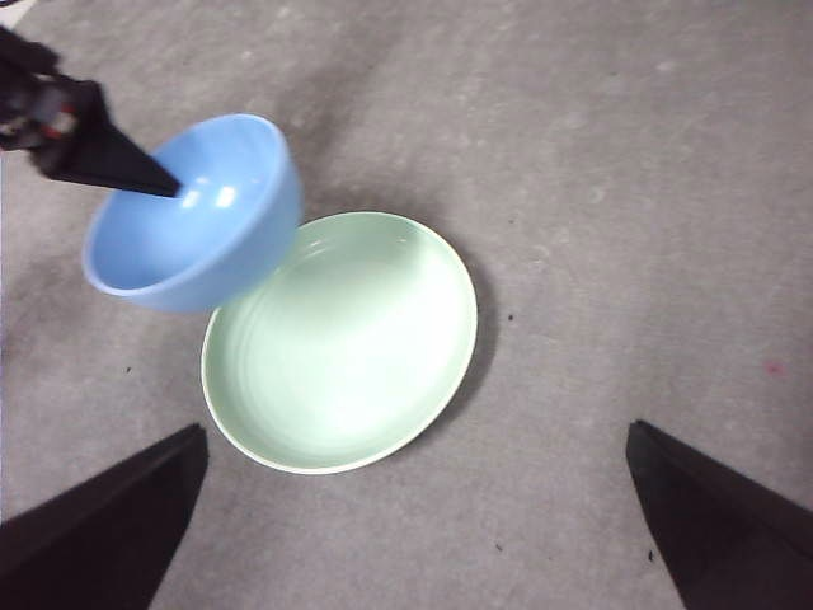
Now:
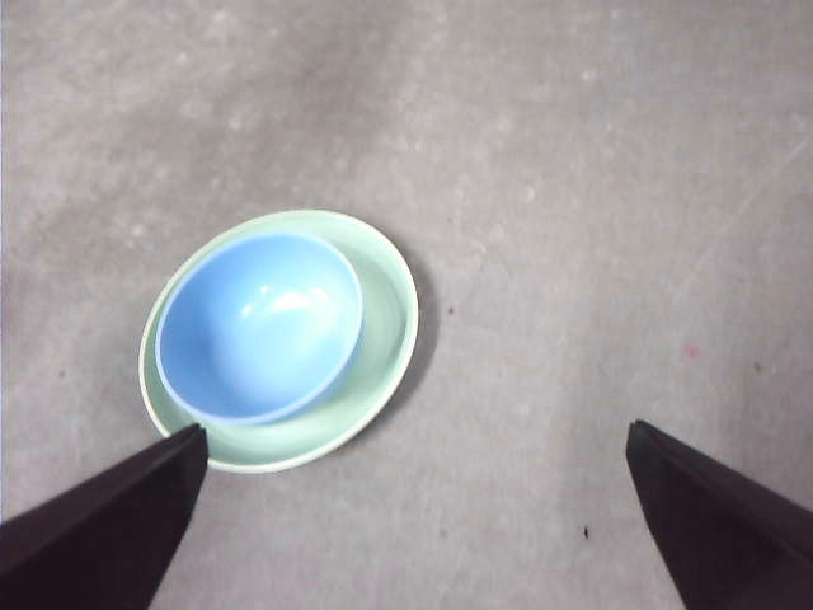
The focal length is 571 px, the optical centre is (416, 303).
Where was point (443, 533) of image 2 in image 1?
[499, 548]
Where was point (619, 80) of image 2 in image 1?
[698, 71]
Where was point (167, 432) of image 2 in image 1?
[227, 431]
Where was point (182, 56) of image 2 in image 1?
[246, 53]
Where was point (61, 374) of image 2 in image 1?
[130, 367]
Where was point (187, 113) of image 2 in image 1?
[251, 111]
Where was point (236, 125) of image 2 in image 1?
[298, 123]
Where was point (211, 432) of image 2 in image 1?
[269, 432]
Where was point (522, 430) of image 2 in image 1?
[585, 445]
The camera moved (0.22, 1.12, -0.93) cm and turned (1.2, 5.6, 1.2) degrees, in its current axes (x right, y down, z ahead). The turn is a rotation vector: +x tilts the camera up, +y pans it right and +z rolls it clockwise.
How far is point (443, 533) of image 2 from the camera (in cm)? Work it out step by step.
Same point in image 1: (499, 548)
Lens distortion: small
Without the rotation = (499, 548) rotated by (-1.2, -5.6, -1.2) degrees = (448, 559)
Shift in y = 559 − 533 = 26 px
Pixels from centre = 559 − 303 = 256 px
Depth = (focal length × move down − pixels from centre × move ahead) / shift = (571 × 1.12 − 256 × (-0.93)) / 26 = (639.52 − (-238.08)) / 26 = 877.6 / 26 = 33.8 cm
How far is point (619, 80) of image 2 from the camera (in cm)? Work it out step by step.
Same point in image 1: (698, 71)
Lens distortion: small
Without the rotation = (698, 71) rotated by (-1.2, -5.6, -1.2) degrees = (625, 89)
Shift in y = 89 − 80 = 9 px, too small to triangulate
Depth by eye ≈ 49.5 cm
